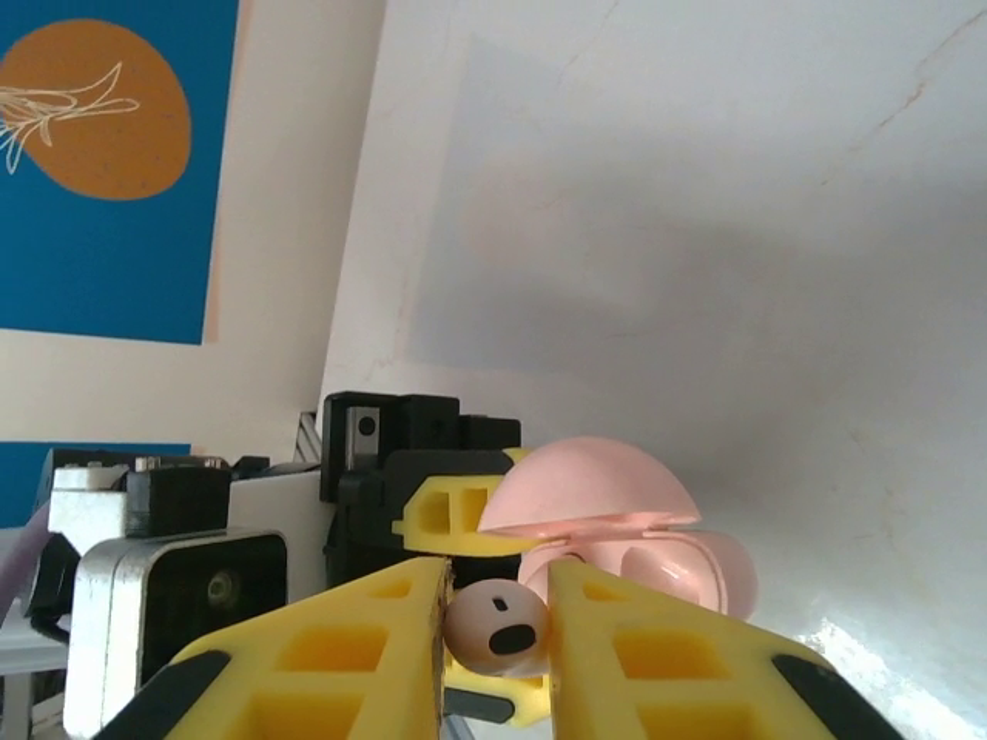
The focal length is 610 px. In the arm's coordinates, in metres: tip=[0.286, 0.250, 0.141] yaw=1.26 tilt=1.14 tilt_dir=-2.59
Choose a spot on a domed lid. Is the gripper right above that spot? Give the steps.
Domed lid: pixel (583, 486)
Spot straight below the gripper: (651, 570)
Error right in the image ≈ -0.005 m
Error up in the image ≈ 0.015 m
Image right, in the arm's axes = (cos(yaw), sin(yaw)) = (cos(1.26), sin(1.26)) = (0.306, 0.952)
Image up, in the arm's axes = (-sin(yaw), cos(yaw)) = (-0.952, 0.306)
Move = error right · image right + error up · image up = -0.005 · (0.306, 0.952) + 0.015 · (-0.952, 0.306) = (-0.016, 0.000) m
Target = tip + move = (0.286, 0.250) + (-0.016, 0.000) = (0.270, 0.250) m
Length of the move = √((-0.016)² + 0.000²) = 0.016 m
Lined up (within 0.02 m)? 0.016 < 0.02, so yes
